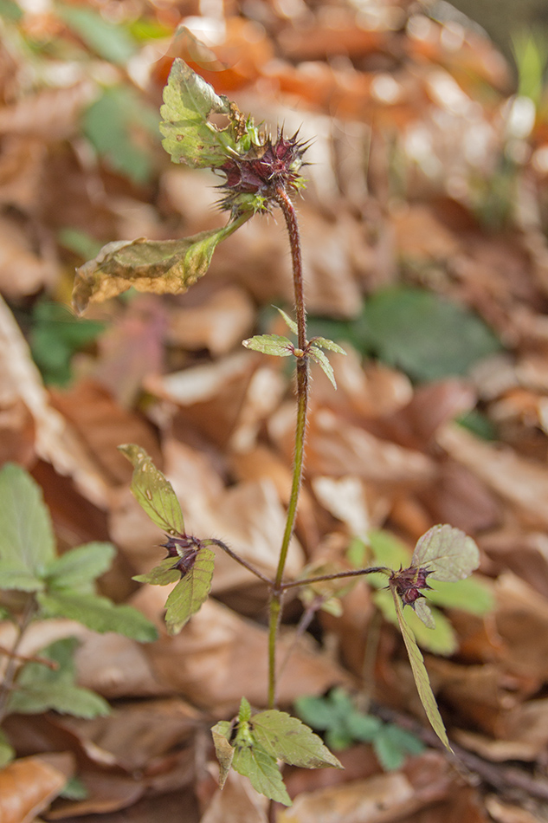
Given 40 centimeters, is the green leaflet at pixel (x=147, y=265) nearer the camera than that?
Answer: Yes
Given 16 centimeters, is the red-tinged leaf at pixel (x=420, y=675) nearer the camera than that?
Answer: No
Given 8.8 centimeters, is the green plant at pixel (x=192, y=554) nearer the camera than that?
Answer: No
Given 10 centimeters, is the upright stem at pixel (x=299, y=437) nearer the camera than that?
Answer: No
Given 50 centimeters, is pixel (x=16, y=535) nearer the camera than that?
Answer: Yes
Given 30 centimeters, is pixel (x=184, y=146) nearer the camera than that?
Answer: Yes
